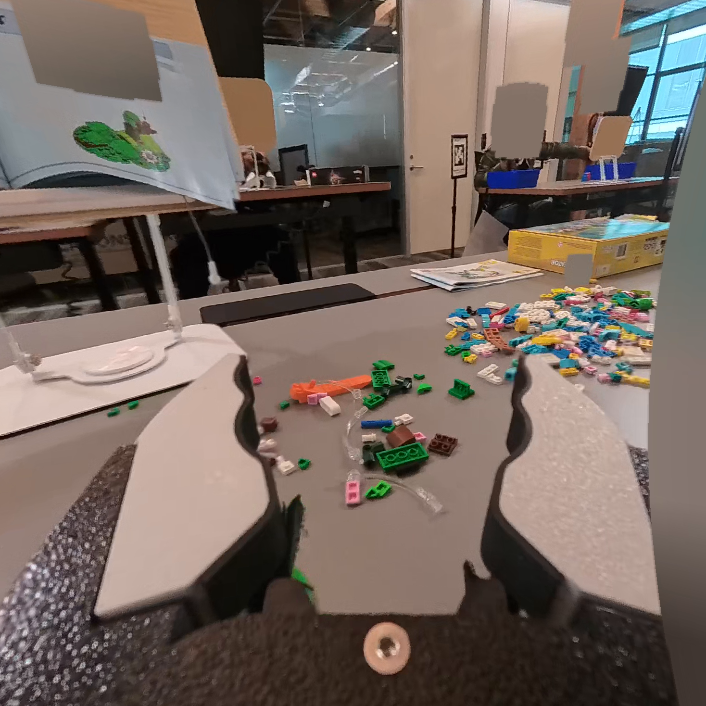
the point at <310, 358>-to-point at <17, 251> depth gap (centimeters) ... 105
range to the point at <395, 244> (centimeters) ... 456
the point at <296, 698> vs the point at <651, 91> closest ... point at <296, 698>
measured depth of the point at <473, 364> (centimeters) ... 37
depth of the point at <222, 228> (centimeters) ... 169
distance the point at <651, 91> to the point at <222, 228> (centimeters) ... 547
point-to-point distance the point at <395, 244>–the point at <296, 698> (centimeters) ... 473
